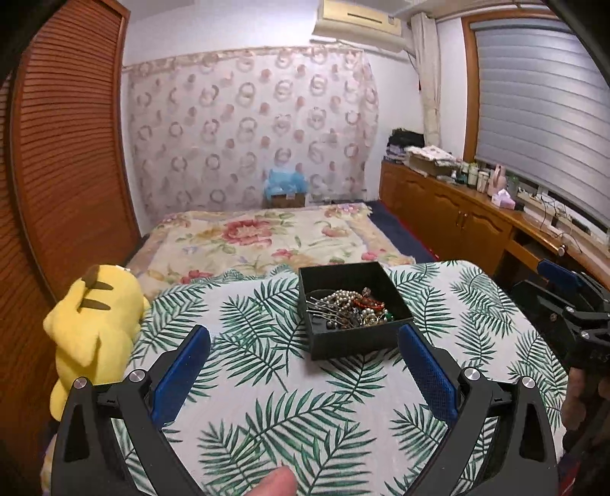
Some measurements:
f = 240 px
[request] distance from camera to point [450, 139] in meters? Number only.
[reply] 1.62
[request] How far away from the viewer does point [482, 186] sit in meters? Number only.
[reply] 1.30
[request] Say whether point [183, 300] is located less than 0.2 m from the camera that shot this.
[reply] Nope.
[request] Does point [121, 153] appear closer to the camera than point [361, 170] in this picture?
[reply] Yep.
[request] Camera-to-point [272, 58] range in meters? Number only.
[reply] 1.44
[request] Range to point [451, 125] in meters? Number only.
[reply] 1.55
